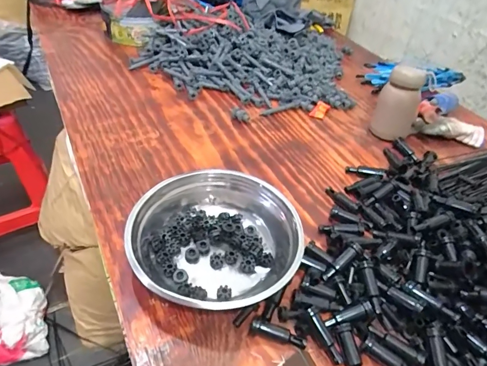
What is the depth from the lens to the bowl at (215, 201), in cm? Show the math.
Opposite edges: (123, 239), (304, 239)
Real span parallel to the image plane ≈ 24.2 cm
Span in pixels = 304 − 123 = 181 px
Focal length ≈ 370 px
Depth = focal length × real span ÷ span in pixels = 370 × 24.2 ÷ 181 = 49.5 cm
